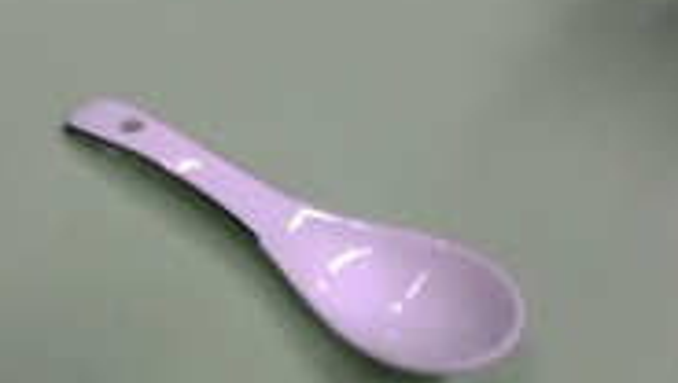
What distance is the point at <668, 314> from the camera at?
24.1 cm.
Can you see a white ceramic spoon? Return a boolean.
True
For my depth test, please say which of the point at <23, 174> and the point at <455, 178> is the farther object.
The point at <455, 178>.
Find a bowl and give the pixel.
Not found.
